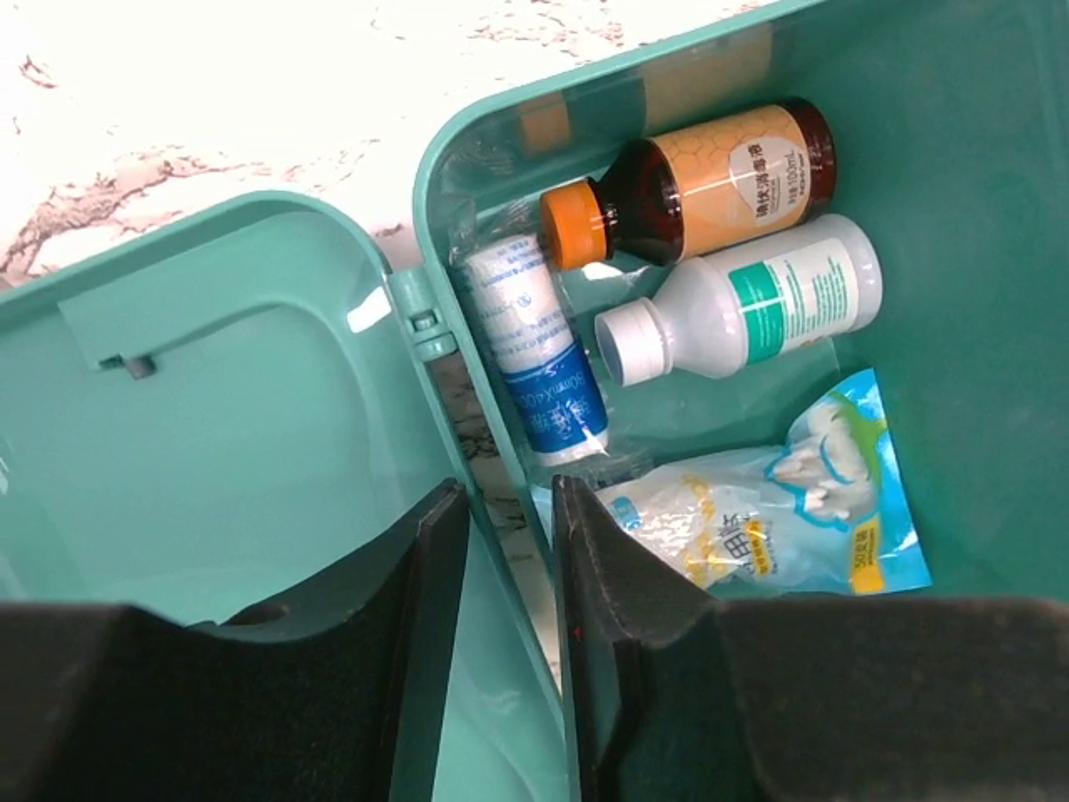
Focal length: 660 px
Question: Judging by the image, how wide do you think the brown bottle at pixel [714, 184] is, in cm? Round it. Don't use digits.
Answer: Four centimetres.

Question: How far is the white bottle at pixel [752, 301] located from the brown bottle at pixel [714, 184], in cm? Round it. Don't use digits.
Answer: Four centimetres.

Question: Longest visible extent of the brown bottle at pixel [714, 184], in cm? Round it. Don't use digits.
Answer: Ten centimetres.

Question: What depth does the camera see the white bottle at pixel [752, 301] at, in cm? Round it. Don't use digits.
Answer: Twenty-two centimetres.

